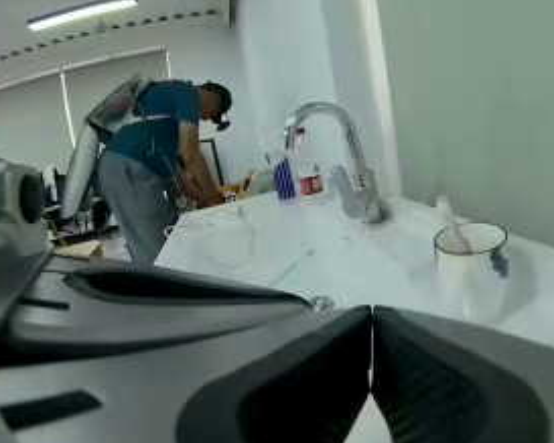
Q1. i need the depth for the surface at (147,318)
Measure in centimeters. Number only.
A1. 9.2

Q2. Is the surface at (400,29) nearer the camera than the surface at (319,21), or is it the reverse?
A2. surface at (400,29)

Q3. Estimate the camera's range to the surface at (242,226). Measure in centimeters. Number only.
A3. 90.7

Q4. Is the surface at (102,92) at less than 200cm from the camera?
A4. no

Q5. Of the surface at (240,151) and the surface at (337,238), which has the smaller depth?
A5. surface at (337,238)

